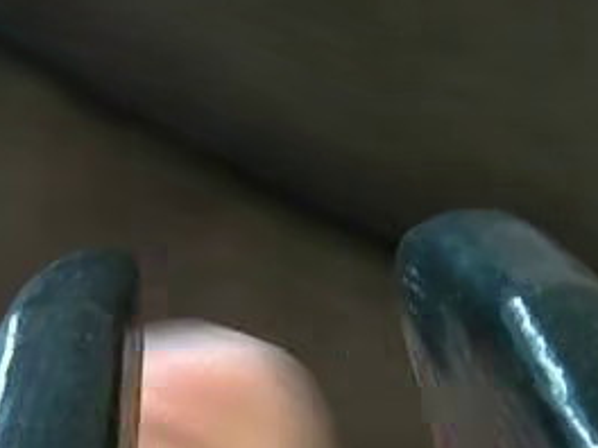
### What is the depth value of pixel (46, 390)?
Its depth is about 6.3 cm.

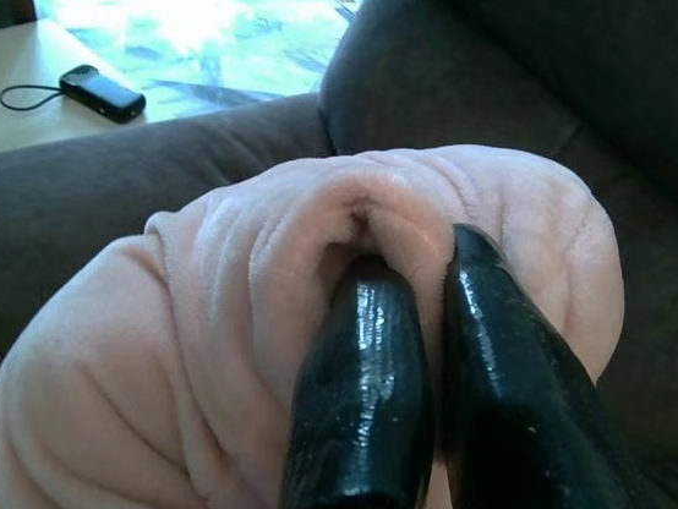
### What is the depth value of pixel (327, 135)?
Its depth is about 58.8 cm.

